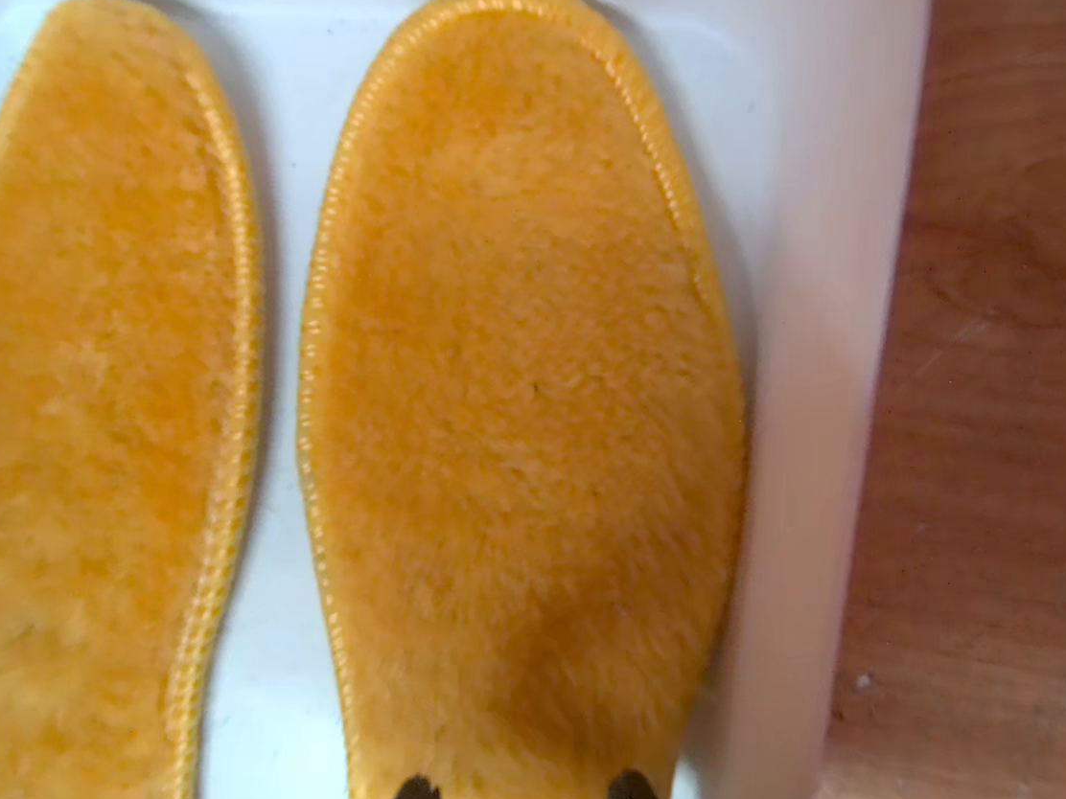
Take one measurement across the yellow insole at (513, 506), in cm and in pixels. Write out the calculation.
True size ≈ 7.8 cm
Edges: (308, 511), (741, 502)
Size in pixels = √((741 - 308)² + (511 - 502)²) = 433 px
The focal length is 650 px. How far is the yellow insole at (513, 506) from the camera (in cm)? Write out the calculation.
Distance from the camera = focal length · true size / size in pixels = 650 · 7.8 / 433 = 11.7 cm
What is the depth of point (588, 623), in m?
0.113
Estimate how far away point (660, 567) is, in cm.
11.2
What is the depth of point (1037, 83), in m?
0.108
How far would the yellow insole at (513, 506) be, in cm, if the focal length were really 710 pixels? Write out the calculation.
Distance from the camera = focal length · true size / size in pixels = 710 · 7.8 / 433 = 12.8 cm
